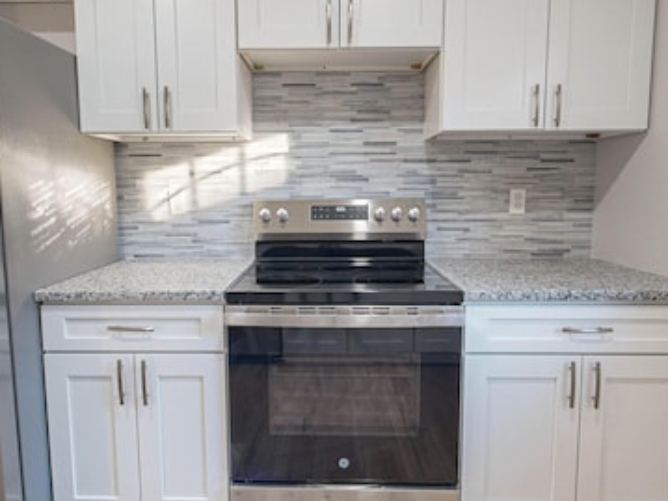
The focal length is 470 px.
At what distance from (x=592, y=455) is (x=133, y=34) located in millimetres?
2185

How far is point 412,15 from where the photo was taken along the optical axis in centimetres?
169

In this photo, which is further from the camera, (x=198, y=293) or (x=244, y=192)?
(x=244, y=192)

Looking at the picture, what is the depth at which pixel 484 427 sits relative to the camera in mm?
1632

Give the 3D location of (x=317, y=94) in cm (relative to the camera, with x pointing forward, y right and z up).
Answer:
(206, -8, 70)

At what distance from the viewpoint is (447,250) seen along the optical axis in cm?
219

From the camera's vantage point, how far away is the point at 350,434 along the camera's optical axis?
1.59 meters

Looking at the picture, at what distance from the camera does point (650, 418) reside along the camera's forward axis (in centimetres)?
162

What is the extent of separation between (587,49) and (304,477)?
181 cm

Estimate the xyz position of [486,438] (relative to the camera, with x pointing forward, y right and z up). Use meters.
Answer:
(1.64, 0.51, -0.63)

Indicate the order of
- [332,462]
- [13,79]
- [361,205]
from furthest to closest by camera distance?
[361,205] > [332,462] > [13,79]

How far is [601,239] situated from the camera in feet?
6.97

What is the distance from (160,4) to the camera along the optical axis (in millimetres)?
1662

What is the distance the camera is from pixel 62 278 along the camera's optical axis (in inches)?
65.6

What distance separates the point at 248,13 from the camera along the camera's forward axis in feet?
5.49

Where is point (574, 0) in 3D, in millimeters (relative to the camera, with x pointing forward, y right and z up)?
(1682, 862, 902)

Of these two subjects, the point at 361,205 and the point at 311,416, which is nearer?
the point at 311,416

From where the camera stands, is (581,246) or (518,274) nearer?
(518,274)

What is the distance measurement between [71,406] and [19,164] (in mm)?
819

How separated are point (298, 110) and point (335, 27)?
466mm

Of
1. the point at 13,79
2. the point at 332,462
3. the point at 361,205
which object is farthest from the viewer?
the point at 361,205

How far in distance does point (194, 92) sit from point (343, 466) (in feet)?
4.68

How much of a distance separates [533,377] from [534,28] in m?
1.23
